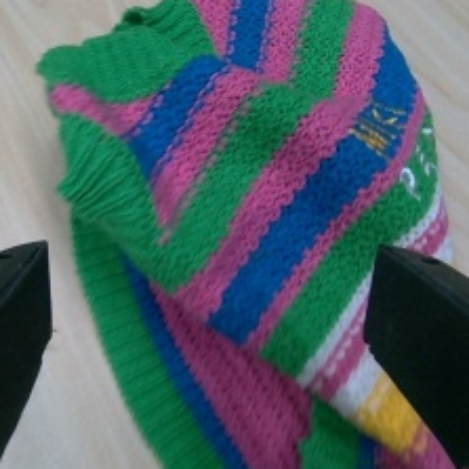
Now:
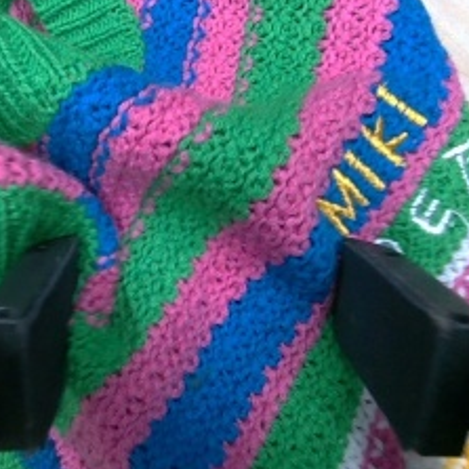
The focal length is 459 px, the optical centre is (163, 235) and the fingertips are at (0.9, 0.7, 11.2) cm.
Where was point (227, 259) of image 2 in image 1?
[278, 178]
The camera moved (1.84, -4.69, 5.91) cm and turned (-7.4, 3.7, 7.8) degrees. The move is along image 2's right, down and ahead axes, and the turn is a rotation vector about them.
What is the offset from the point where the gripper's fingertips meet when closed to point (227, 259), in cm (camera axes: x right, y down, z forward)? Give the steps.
In image 1: (278, 178)
Lens distortion: small
With the camera's turn undone = (278, 178) rotated by (7.4, -3.7, -7.8) degrees = (237, 104)
Parallax in y = 104 − 259 = -155 px
Pixels from centre = 104 − 235 = -131 px
Depth = (focal length × move down − pixels from centre × move ahead) ÷ parallax = (459 × (-4.69) − (-131) × 5.91) ÷ (-155) = (-2152.71 − (-774.21)) ÷ (-155) = -1378.5 ÷ (-155) = 8.9 cm
Right of the camera = (x − centre x) × depth ÷ focal length = (227 − 163) × 8.9 ÷ 459 = 1.2 cm
Down from the camera = (y − centre y) × depth ÷ focal length = (259 − 235) × 8.9 ÷ 459 = 0.5 cm
From the fingertips = (right, down, depth) − fingertips = (1.2, 0.5, 8.9) − (0.9, 0.7, 11.2) = (0.3, -0.2, -2.3) cm
Between the fingers? yes
